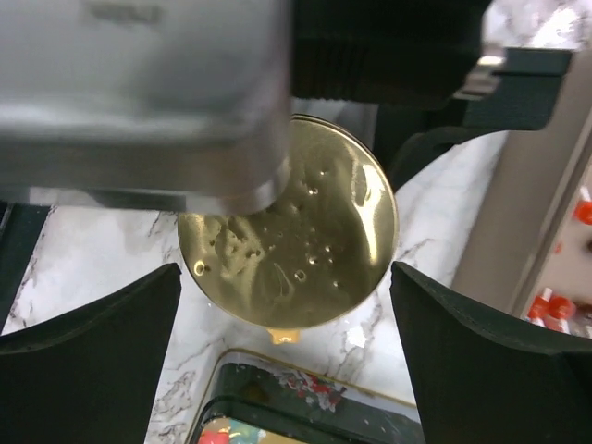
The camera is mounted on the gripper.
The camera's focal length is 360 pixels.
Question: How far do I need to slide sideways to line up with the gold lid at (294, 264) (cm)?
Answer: right: 0.5 cm

